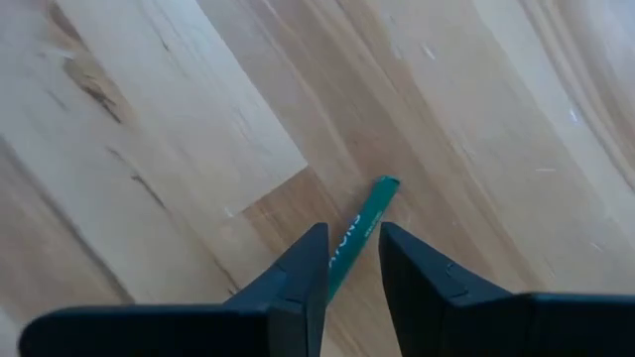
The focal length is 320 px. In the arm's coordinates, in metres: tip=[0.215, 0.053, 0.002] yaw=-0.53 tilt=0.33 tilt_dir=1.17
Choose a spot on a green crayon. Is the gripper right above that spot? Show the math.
Green crayon: pixel (359, 235)
Spot straight below the gripper: (351, 225)
Gap right in the image ~ 0.003 m
Gap up in the image ~ -0.004 m
Image right, in the arm's axes = (cos(yaw), sin(yaw)) = (cos(-0.53), sin(-0.53)) = (0.863, -0.506)
Image up, in the arm's axes = (-sin(yaw), cos(yaw)) = (0.506, 0.863)
Move = gap right * image right + gap up * image up = 0.003 * (0.863, -0.506) + (-0.004) * (0.506, 0.863) = (0.001, -0.005) m
New position = tip + move = (0.215, 0.053) + (0.001, -0.005) = (0.216, 0.048) m
Distance to move = sqrt(0.001**2 + (-0.005)**2) = 0.005 m
Lined up (within 0.02 m)? 0.005 < 0.02, so yes
